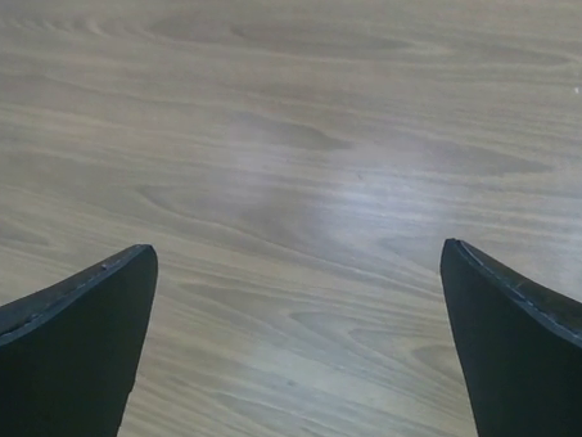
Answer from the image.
**Question:** In terms of depth, which comes first from the camera: the surface at (x=108, y=190) or the surface at (x=323, y=239)?
Options: the surface at (x=323, y=239) | the surface at (x=108, y=190)
**Answer:** the surface at (x=323, y=239)

**Question:** In terms of depth, which comes first from the camera: the surface at (x=243, y=91) or the surface at (x=461, y=0)?
Options: the surface at (x=461, y=0) | the surface at (x=243, y=91)
**Answer:** the surface at (x=461, y=0)

**Question:** The surface at (x=278, y=333): more than 6.5 inches from the lens or not?
Options: No | Yes
**Answer:** Yes

**Question:** How much distance lies between the surface at (x=108, y=190) and the surface at (x=357, y=41), point to point?
Options: 1.8 inches | 5.6 inches | 3.1 inches | 9.8 inches
**Answer:** 9.8 inches

